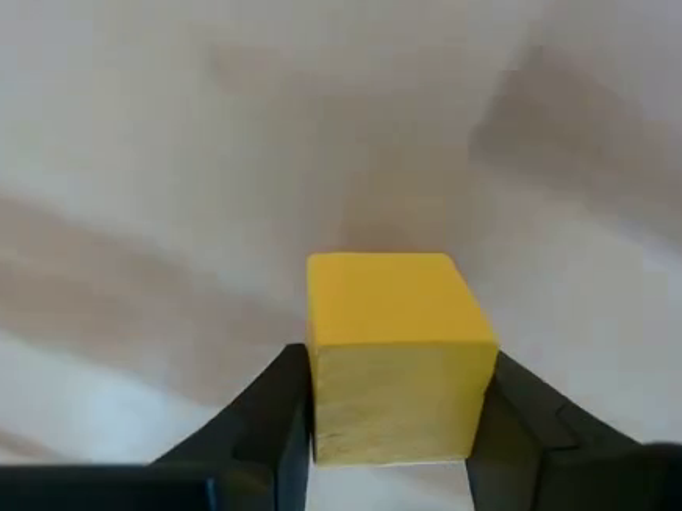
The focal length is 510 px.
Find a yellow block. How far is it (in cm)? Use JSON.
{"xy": [396, 358], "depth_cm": 8.5}
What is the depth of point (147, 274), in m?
0.124
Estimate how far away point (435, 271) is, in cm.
10.3
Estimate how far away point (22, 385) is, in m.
0.144
